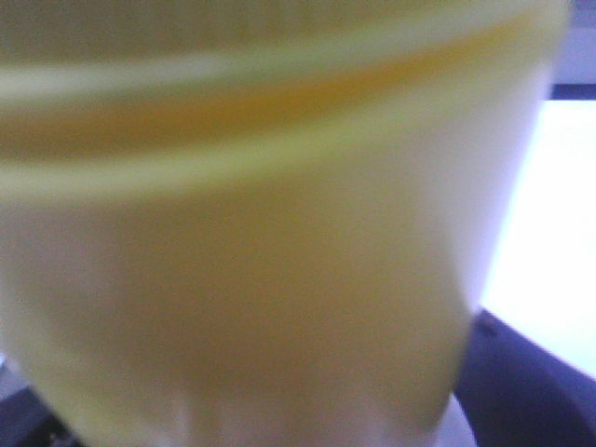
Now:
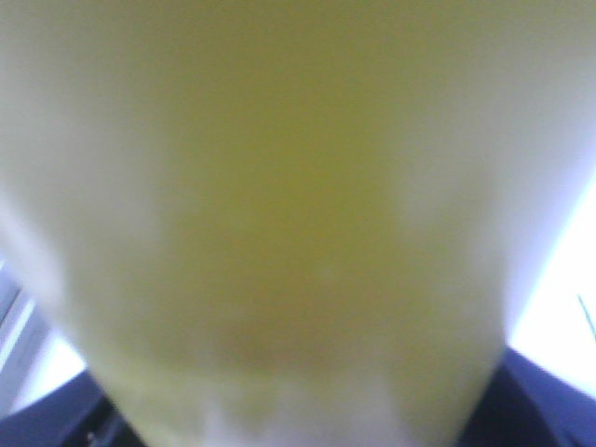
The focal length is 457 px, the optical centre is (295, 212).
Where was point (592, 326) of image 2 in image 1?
out of view
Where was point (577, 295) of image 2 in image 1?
out of view
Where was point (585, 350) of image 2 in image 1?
out of view
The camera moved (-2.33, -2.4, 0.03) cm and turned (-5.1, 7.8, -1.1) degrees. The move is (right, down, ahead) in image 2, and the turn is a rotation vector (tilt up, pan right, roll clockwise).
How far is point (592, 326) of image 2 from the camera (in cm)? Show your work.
Same point in image 1: out of view, so can't triangulate
Depth ≈ 19.7 cm
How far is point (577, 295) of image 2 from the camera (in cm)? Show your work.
Same point in image 1: out of view, so can't triangulate
Depth ≈ 20.8 cm
